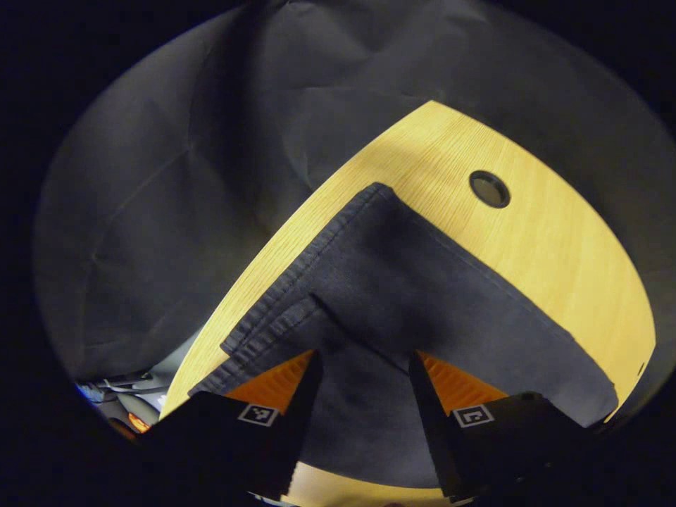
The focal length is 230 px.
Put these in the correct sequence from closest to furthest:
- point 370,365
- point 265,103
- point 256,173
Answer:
point 370,365, point 265,103, point 256,173

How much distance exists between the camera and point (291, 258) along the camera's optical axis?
18.6 centimetres

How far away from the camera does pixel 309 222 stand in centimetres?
19.7

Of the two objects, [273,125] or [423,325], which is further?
[273,125]

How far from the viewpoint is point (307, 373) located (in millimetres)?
124

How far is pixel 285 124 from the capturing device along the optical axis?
0.441 m

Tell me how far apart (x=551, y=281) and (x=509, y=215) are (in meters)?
0.104

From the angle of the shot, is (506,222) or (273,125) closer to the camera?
(506,222)

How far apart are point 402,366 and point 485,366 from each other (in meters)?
0.082

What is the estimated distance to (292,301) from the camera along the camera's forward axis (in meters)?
0.173

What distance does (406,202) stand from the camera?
202 millimetres

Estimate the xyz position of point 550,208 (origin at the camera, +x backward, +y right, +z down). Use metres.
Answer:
(-0.201, 0.287, -0.075)

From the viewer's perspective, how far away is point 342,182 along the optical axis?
0.691ft

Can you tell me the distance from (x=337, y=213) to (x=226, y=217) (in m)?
0.502

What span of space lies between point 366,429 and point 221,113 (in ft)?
1.900

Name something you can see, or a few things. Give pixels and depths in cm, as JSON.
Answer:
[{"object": "light wood table", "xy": [551, 246], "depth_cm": 18.4}, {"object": "dark grey denim jeans", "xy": [410, 296], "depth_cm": 17.3}]

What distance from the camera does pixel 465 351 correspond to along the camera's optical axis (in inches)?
6.09

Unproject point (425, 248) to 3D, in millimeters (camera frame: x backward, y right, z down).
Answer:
(-186, 76, -6)
